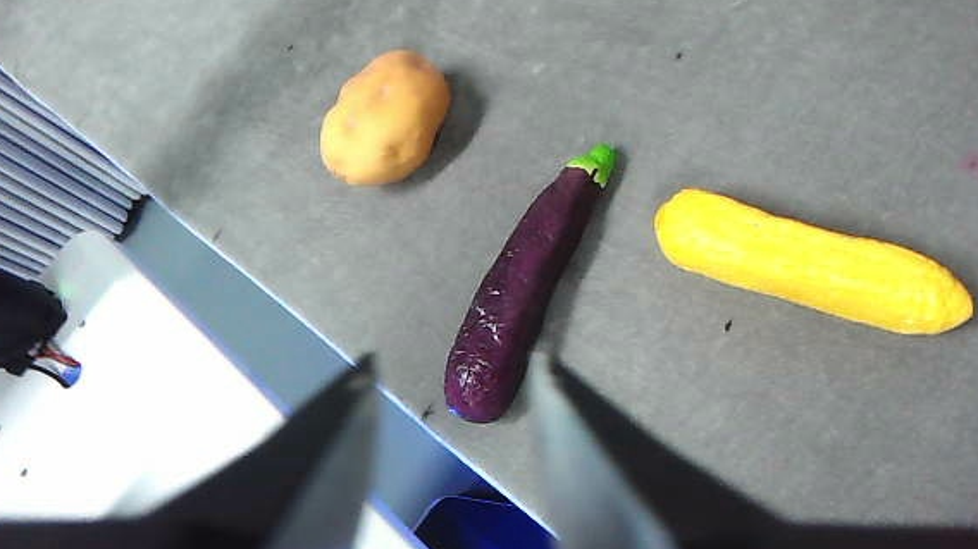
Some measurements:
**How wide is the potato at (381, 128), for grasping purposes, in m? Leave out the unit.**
0.07

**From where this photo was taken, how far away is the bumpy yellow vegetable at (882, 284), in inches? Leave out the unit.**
13

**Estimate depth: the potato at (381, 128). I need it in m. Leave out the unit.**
0.46

